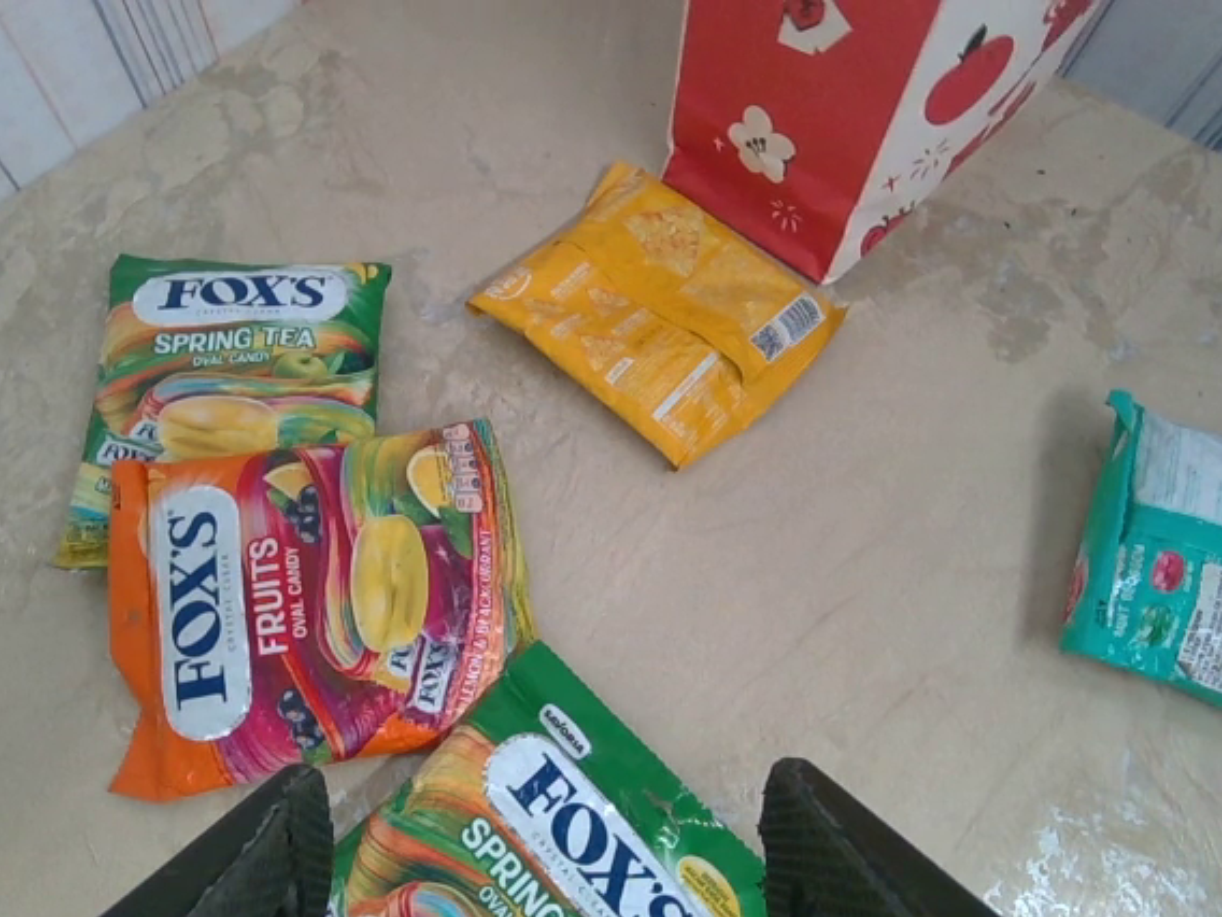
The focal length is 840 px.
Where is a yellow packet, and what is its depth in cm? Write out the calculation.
Location: (678, 323)
Edge pixels: (560, 232), (775, 400)
Size in the image = sqrt((775 - 560)^2 + (400 - 232)^2) = 273 px
Physical size: about 13.5 cm
Distance = focal length * physical size / size in the image = 840 * 13.5 / 273 = 41.5 cm
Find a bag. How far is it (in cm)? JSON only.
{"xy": [822, 117], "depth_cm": 36.5}
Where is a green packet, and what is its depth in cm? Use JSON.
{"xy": [1152, 575], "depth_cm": 33.6}
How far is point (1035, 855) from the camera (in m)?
0.32
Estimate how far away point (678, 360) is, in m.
0.39
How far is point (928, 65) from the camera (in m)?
0.32
